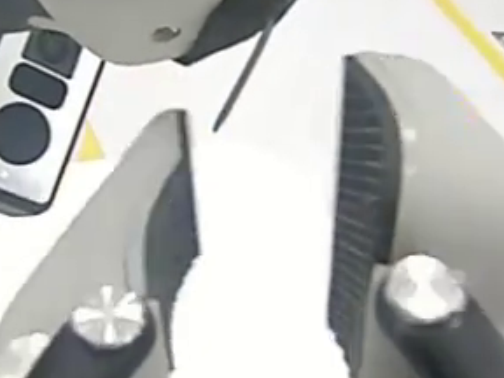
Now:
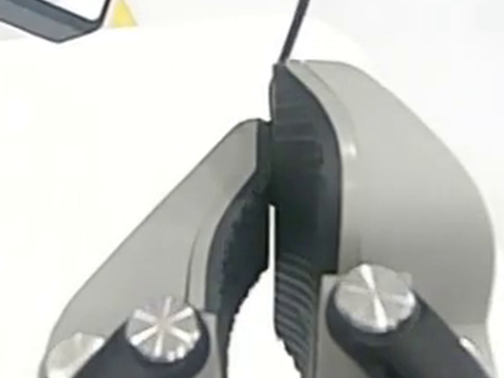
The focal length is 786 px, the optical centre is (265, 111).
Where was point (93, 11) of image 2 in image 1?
[44, 195]
